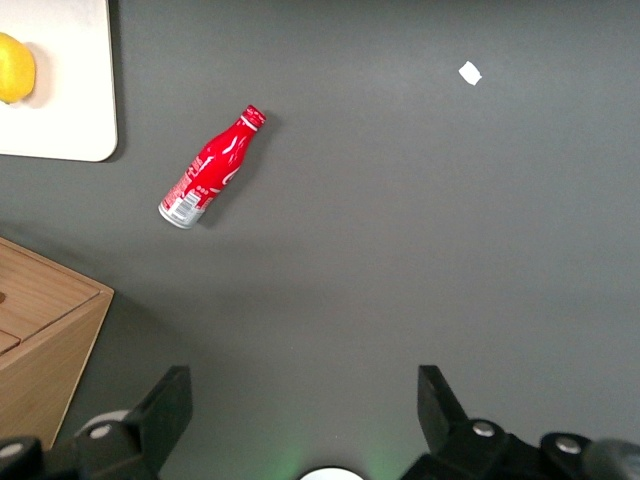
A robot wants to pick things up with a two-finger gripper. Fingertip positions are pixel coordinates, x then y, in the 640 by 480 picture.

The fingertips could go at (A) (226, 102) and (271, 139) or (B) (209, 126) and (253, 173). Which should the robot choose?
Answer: B

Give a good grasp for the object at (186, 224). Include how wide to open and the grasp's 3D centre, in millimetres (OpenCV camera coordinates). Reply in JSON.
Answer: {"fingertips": [[196, 148], [238, 184]], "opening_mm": 72, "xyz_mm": [-144, -100, 518]}

